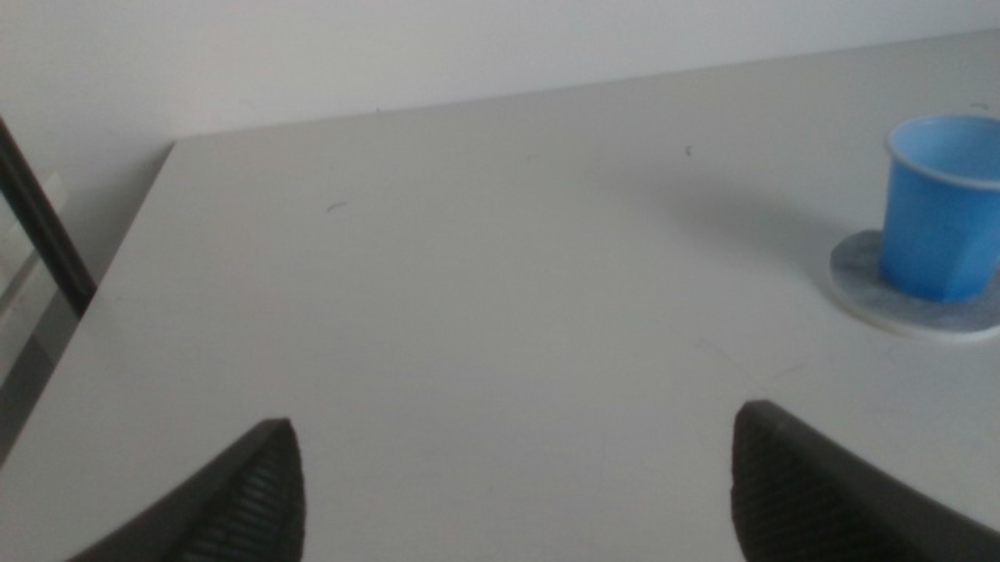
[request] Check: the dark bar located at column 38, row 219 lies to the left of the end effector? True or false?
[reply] True
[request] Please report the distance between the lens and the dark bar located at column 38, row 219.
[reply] I'd estimate 436 mm.
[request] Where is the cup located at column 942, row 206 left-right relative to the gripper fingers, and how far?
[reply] Close to 203 mm to the right.
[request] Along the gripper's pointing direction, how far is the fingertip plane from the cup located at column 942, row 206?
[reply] It's 221 mm.
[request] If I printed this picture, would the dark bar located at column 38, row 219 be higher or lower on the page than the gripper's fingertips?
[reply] In the picture, the dark bar located at column 38, row 219 appears higher than the gripper's fingertips.
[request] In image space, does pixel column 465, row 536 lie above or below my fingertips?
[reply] Pixel column 465, row 536 appears below the fingertips in the photo.
